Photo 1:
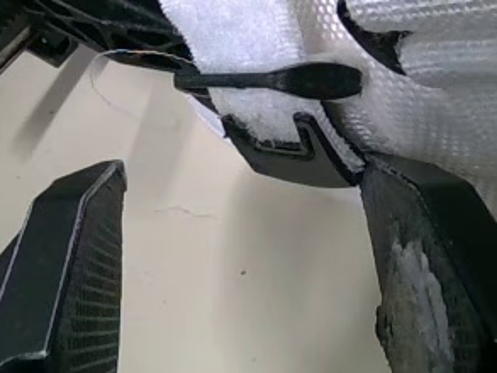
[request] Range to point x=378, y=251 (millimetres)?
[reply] roughly 109 mm
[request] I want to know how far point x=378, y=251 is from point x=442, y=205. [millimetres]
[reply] roughly 28 mm
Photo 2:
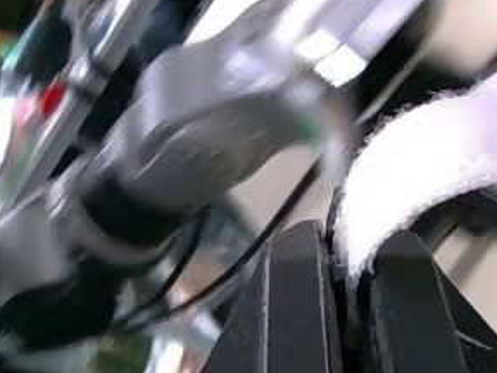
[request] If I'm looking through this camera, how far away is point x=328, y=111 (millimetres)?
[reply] roughly 195 mm
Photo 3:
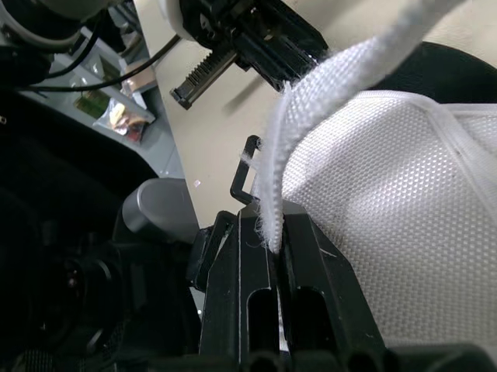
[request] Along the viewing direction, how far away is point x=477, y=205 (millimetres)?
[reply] roughly 89 mm
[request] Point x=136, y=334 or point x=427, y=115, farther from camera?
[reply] point x=136, y=334
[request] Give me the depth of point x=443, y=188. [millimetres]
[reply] roughly 91 mm
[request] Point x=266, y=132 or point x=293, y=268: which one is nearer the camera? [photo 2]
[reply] point x=293, y=268
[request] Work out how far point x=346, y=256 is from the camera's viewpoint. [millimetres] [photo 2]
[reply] roughly 79 mm
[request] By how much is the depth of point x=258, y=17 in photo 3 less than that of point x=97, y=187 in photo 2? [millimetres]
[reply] 179 mm
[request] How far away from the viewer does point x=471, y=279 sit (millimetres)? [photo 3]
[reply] roughly 79 mm
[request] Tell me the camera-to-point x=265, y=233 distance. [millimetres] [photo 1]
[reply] roughly 158 mm
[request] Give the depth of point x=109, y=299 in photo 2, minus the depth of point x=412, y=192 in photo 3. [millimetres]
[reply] 269 mm
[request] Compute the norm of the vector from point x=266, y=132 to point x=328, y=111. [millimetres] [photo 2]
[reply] roughly 96 mm
